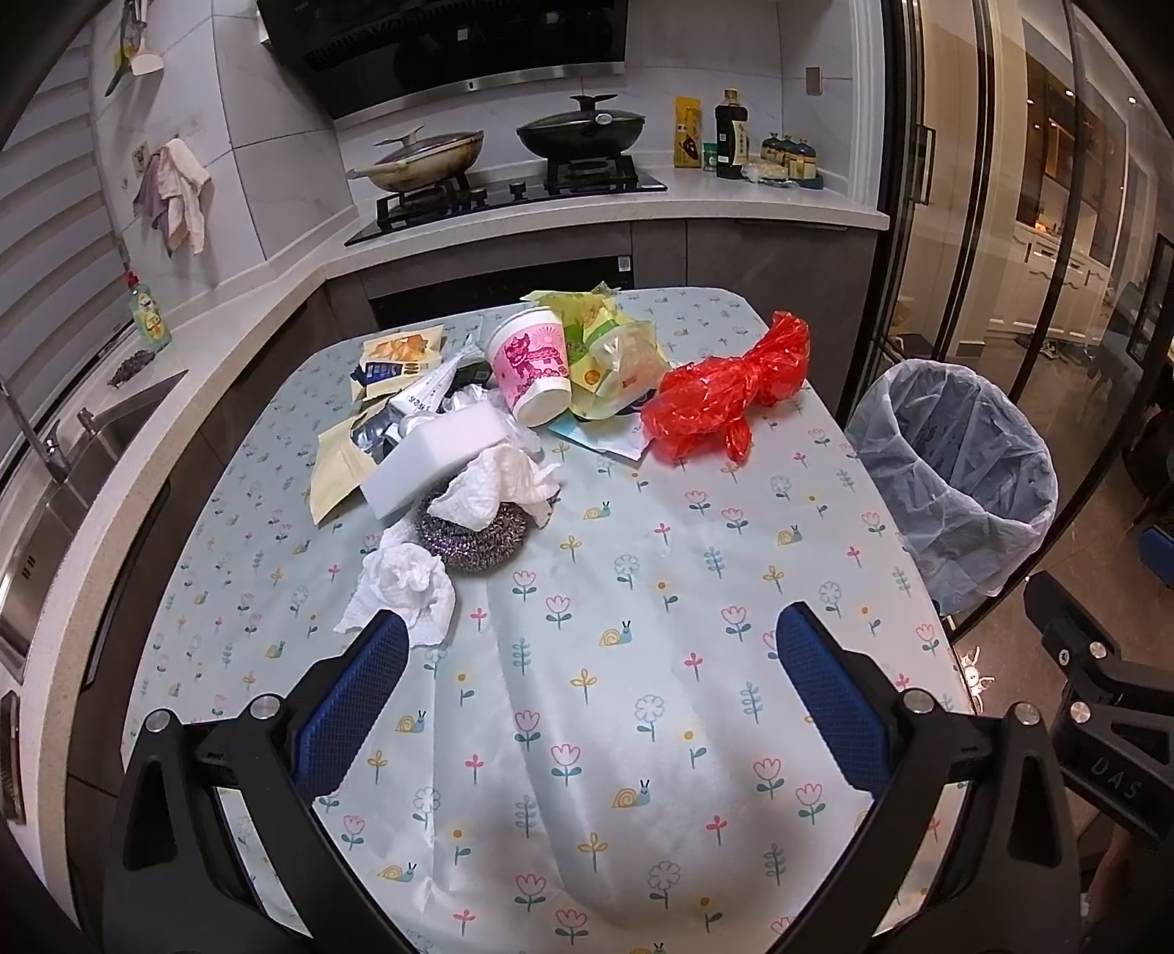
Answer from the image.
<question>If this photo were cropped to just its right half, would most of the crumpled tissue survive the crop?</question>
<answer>No.</answer>
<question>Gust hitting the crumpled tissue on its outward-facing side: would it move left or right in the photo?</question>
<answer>Right.</answer>
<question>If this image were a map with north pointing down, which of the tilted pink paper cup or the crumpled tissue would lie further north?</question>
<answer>The crumpled tissue.</answer>
